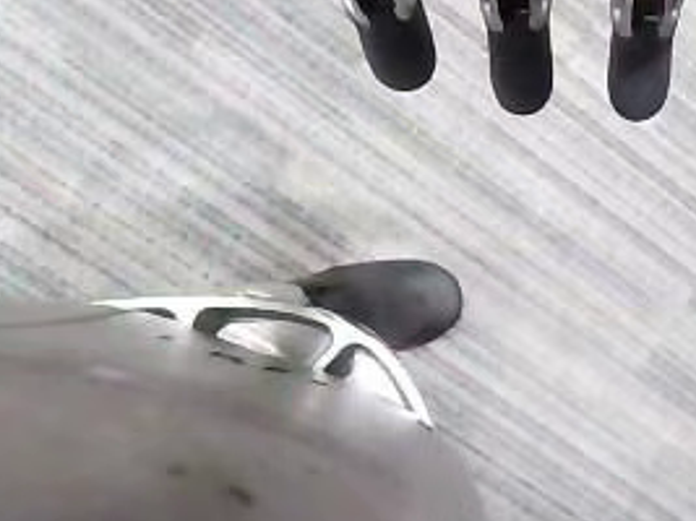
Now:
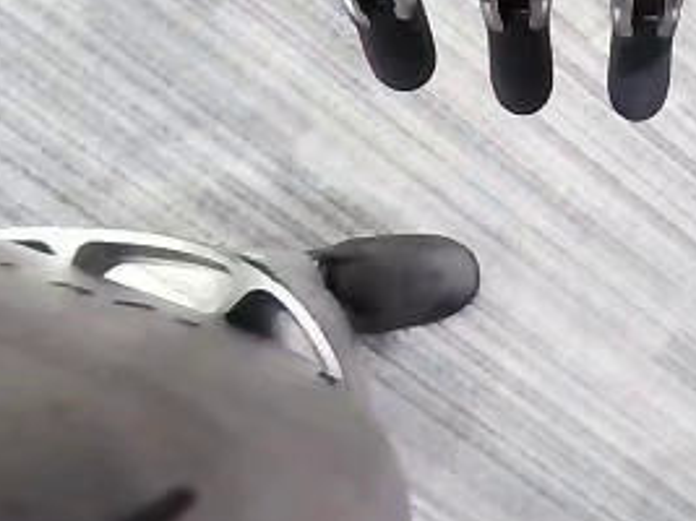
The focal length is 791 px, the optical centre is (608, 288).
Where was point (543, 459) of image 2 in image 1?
[529, 478]
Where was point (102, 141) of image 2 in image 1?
[83, 177]
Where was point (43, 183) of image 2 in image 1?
[24, 221]
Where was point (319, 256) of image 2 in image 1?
[305, 285]
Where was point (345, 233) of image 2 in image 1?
[328, 261]
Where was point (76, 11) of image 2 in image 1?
[54, 49]
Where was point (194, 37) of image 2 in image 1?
[172, 72]
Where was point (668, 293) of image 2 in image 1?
[648, 310]
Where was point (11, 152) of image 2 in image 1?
out of view
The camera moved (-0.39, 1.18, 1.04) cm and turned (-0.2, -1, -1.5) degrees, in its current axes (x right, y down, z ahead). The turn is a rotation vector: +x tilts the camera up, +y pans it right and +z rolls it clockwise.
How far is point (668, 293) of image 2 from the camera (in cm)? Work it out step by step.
In image 1: (648, 310)
Lens distortion: small
With the camera's turn undone = (648, 310) rotated by (0.2, 1, 1.5) degrees = (661, 308)
Disparity in y = 308 - 293 = 15 px
Pixels from centre = 308 - 288 = 20 px
Depth = (focal length * move down - pixels from centre * move ahead) / disparity = (791 * 1.18 - 20 * 1.04) / 15 = (933.38 - 20.8) / 15 = 912.58 / 15 = 60.8 cm
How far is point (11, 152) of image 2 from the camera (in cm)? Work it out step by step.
In image 1: out of view, so can't triangulate
Estimated depth ~ 51.5 cm
